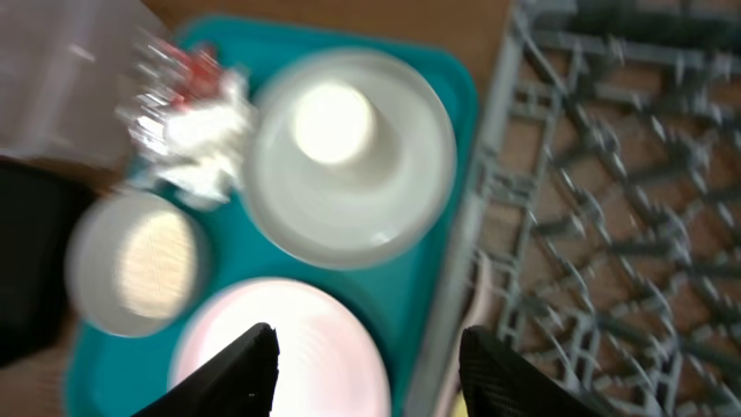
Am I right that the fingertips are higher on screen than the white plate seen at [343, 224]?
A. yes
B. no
B.

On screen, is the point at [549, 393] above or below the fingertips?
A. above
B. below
B.

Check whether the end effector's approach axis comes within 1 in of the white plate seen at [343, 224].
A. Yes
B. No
B.

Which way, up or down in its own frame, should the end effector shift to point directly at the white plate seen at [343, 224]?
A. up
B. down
B.

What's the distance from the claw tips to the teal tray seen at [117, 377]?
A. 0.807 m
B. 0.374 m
B.

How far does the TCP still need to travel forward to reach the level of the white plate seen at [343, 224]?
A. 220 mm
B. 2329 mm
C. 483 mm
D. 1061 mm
A.

